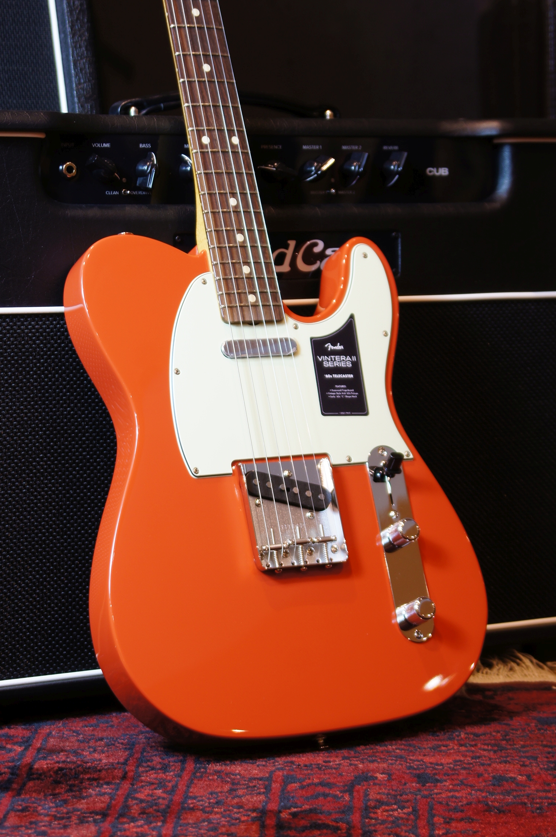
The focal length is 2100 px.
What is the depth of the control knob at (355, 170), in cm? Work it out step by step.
Endpoints: (365, 151), (345, 185)
Physical size ≈ 3.3 cm
Size in the image = √((365 − 345)² + (185 − 151)²) = 39 px
Depth = focal length × physical size / size in the image = 2100 × 3.3 / 39 = 177.7 cm
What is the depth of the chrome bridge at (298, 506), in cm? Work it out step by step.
Endpoints: (282, 459), (303, 570)
Physical size ≈ 8.7 cm
Size in the image = √((303 − 282)² + (570 − 459)²) = 113 px
Depth = focal length × physical size / size in the image = 2100 × 8.7 / 113 = 161.7 cm
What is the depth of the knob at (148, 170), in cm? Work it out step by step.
Endpoints: (149, 152), (149, 188)
Physical size ≈ 3.0 cm
Size in the image = 188 − 152 = 36 px
Depth = focal length × physical size / size in the image = 2100 × 3.0 / 36 = 175.0 cm
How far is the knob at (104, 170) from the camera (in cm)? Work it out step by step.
Endpoints: (85, 165), (119, 178)
Physical size ≈ 3.0 cm
Size in the image = √((119 − 85)² + (178 − 165)²) = 36 px
Depth = focal length × physical size / size in the image = 2100 × 3.0 / 36 = 175.0 cm
